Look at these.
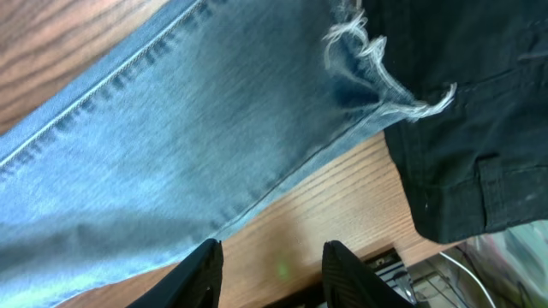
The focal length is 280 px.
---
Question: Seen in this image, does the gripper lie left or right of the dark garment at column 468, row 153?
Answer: Left.

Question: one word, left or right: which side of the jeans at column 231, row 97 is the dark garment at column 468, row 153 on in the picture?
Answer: Right.

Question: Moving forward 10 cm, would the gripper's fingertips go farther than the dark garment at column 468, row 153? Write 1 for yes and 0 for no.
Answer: 1

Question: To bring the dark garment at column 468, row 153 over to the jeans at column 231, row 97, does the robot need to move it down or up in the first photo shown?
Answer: Up.

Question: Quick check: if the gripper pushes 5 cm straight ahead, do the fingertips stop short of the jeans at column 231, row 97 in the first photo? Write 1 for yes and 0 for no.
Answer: 1

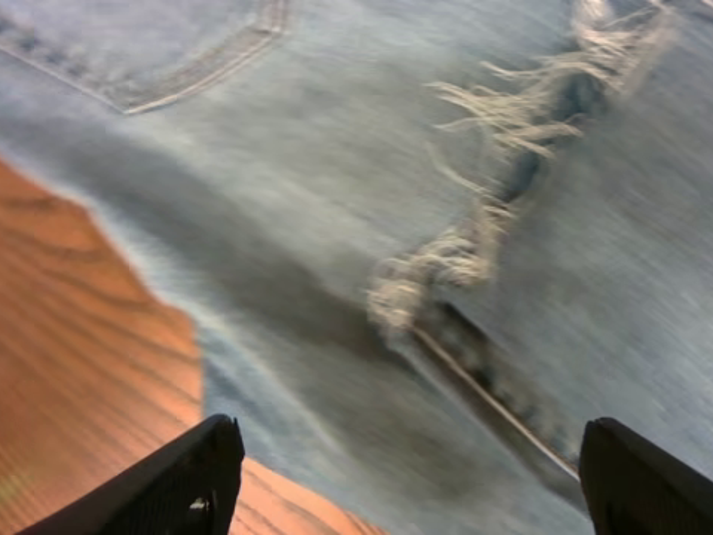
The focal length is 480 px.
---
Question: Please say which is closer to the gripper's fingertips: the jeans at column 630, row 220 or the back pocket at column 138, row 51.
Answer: The jeans.

